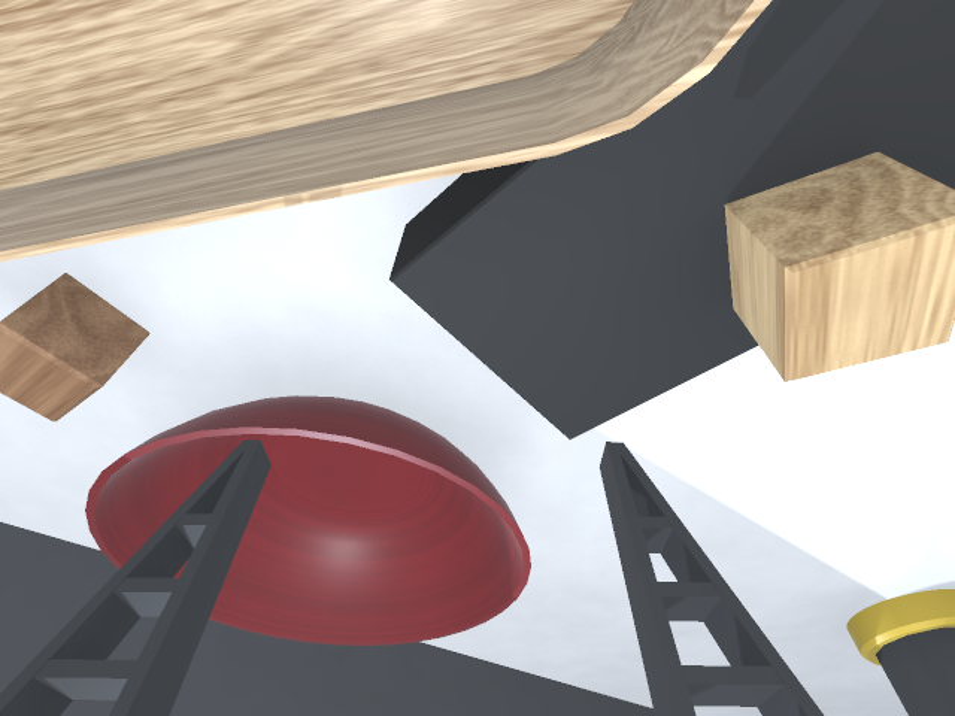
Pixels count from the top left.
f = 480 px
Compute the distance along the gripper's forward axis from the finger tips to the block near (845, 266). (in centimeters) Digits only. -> 1.5
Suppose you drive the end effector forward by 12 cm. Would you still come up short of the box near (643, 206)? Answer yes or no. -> no
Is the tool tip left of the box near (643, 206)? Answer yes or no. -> yes
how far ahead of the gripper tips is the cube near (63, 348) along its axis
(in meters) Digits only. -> 0.058
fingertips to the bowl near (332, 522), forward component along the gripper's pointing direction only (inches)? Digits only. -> 3.1
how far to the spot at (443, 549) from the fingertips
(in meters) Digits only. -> 0.172
